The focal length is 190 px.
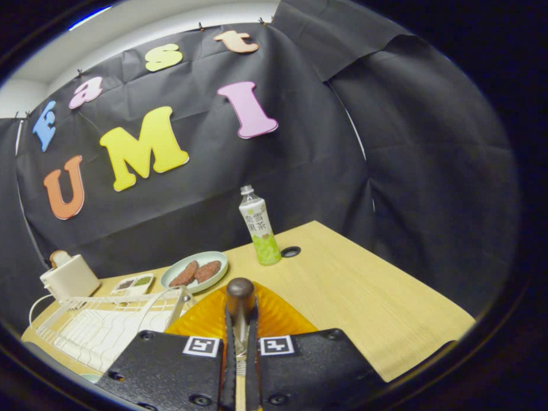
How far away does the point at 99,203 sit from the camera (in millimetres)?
531

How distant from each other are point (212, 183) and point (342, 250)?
502 mm

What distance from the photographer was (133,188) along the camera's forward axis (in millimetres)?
579

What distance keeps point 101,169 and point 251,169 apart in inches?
24.95

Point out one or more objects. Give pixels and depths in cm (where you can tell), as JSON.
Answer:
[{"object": "pale dish", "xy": [194, 271], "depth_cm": 44.7}, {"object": "wooden table", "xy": [366, 300], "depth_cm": 22.5}, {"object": "plastic bottle", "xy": [260, 226], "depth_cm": 40.4}, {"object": "spoon", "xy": [241, 300]}, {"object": "white wire dish rack", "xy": [107, 324]}, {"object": "ribbed orange plate", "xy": [207, 318]}]

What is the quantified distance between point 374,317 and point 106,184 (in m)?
0.924

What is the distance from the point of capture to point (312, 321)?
21.7cm

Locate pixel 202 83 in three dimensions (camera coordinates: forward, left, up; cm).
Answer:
(60.4, 27.1, 60.3)

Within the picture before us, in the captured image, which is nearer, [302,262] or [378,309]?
[378,309]

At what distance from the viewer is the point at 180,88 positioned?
582mm

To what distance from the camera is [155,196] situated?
0.607 meters

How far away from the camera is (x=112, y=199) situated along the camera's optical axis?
1.810 feet

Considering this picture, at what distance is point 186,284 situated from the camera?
0.393 meters

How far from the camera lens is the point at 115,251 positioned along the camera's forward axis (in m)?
0.566

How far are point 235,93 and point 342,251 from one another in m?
0.739

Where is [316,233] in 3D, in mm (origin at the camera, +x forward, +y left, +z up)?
(560, -132, -95)

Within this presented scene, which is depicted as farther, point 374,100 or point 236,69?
point 236,69

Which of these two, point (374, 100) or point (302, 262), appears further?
point (374, 100)
